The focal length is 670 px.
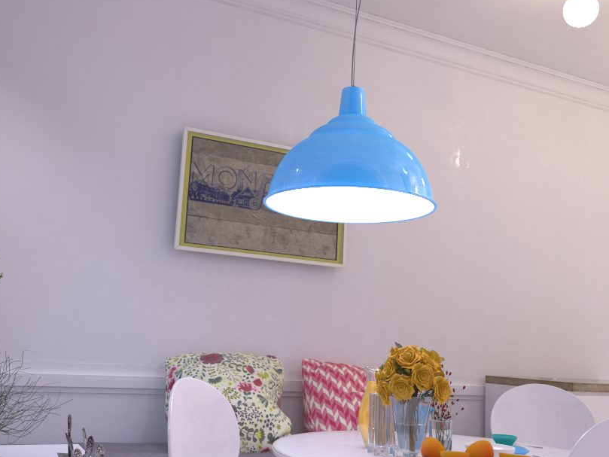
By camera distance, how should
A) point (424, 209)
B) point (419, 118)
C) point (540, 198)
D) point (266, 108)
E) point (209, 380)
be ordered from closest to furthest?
point (424, 209) < point (209, 380) < point (266, 108) < point (419, 118) < point (540, 198)

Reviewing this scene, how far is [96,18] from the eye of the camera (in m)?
3.31

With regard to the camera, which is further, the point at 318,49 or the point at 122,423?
the point at 318,49

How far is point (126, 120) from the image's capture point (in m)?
3.31

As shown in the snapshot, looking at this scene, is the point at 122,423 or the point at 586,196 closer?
the point at 122,423

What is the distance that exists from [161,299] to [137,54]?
4.09 feet

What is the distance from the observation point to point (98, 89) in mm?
3267

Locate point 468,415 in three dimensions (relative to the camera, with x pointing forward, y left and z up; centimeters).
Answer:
(402, -98, -112)

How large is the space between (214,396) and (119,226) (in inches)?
55.7

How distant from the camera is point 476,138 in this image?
4.35 meters

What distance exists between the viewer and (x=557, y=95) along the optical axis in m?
4.75

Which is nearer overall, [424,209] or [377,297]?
[424,209]

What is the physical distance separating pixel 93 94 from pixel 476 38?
2.40m

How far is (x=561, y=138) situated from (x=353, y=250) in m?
1.93

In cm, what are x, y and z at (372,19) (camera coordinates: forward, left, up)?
(402, -40, 125)

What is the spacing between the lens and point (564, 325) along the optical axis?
4.48 m

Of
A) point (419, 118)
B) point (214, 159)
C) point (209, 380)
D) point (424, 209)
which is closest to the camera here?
point (424, 209)

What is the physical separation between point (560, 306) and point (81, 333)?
3.08m

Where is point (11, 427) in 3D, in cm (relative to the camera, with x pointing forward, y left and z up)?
(288, 128, -87)

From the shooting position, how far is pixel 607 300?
4.70 meters

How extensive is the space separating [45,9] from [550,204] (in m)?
3.35

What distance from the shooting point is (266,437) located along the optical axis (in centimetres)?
288

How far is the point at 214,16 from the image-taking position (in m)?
3.61
